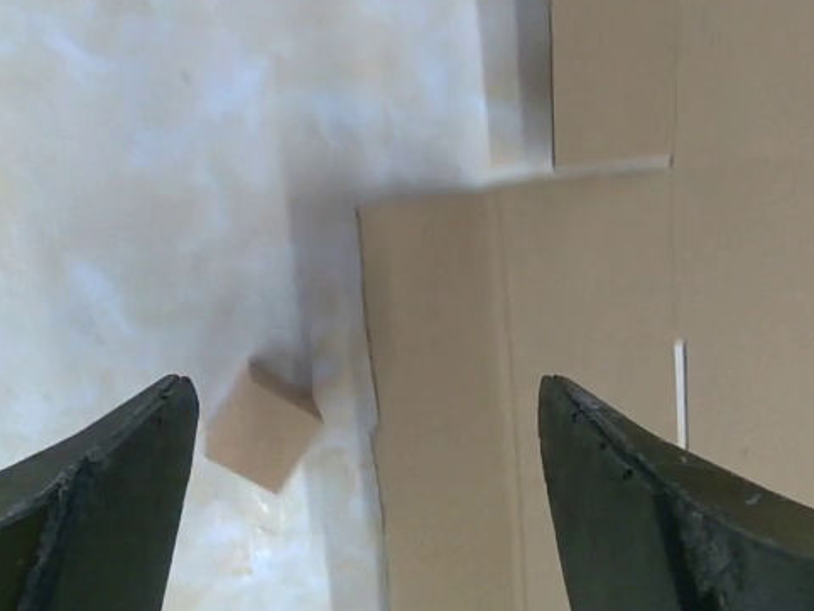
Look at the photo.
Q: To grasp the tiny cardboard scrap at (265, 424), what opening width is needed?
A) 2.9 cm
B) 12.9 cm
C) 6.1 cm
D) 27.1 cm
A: A
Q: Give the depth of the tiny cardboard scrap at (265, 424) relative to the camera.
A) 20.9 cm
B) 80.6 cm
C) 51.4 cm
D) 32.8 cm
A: A
